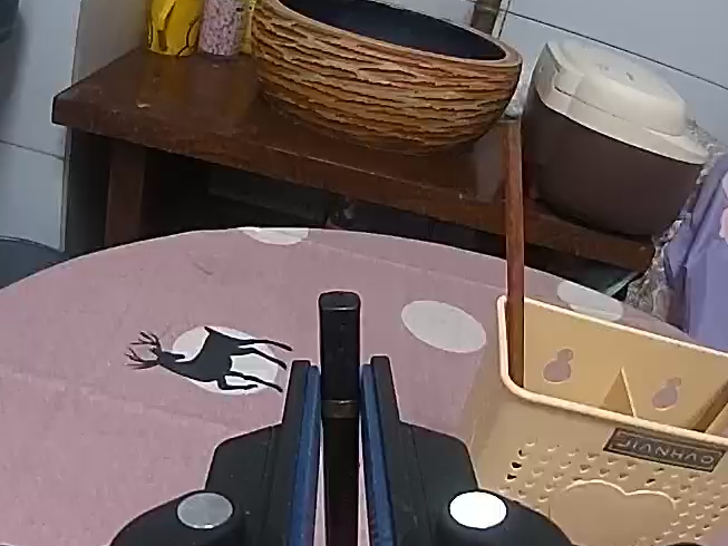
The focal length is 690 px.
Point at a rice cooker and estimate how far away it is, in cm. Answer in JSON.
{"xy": [614, 148], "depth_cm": 74.7}
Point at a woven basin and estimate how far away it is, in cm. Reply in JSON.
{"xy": [372, 72], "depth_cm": 80.0}
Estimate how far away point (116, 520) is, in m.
0.309
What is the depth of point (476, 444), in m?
0.261
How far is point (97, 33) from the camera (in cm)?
89.8
